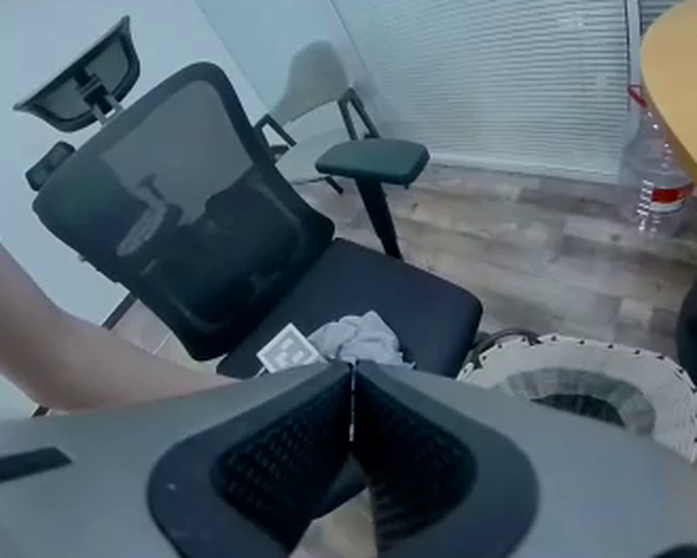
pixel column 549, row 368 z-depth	58.2 cm
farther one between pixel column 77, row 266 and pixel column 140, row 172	Pixel column 77, row 266
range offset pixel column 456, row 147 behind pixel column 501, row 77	43.3 cm
